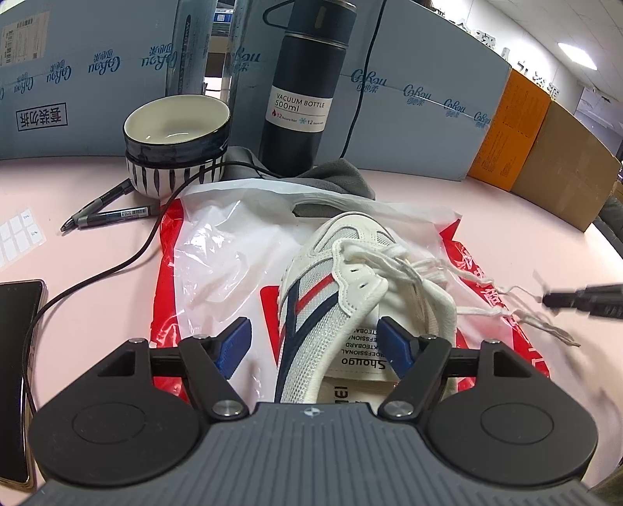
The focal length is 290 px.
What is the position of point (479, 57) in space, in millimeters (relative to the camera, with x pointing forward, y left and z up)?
(344, -278, 328)

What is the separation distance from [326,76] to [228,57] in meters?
0.183

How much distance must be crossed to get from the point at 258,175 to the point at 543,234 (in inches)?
22.97

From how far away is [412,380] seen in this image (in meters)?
0.071

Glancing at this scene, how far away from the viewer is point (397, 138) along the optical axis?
42.0 cm

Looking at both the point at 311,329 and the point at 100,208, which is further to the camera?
the point at 100,208

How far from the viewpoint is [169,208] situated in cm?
24.4

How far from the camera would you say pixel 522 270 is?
34.1cm

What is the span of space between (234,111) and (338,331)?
0.299m

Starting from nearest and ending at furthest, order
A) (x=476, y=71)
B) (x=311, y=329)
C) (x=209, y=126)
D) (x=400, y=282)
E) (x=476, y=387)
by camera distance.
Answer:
(x=476, y=387)
(x=311, y=329)
(x=400, y=282)
(x=209, y=126)
(x=476, y=71)

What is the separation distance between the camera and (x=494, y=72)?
0.371 meters

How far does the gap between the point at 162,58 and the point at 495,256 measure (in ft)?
1.639

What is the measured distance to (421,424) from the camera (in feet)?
0.184

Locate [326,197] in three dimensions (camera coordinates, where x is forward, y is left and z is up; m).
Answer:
(0.273, -0.013, 0.053)

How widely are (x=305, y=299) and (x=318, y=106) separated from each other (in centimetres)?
20.6

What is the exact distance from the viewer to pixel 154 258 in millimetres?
216

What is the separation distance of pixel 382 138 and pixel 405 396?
1.364 feet

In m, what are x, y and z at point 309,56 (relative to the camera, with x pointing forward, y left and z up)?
(0.229, 0.002, 0.185)

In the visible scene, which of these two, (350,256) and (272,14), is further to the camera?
(272,14)

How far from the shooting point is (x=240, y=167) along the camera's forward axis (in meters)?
0.298

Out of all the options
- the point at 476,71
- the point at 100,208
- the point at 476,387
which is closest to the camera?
the point at 476,387

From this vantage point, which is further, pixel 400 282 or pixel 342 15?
pixel 342 15

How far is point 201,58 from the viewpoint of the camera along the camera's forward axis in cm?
36.3
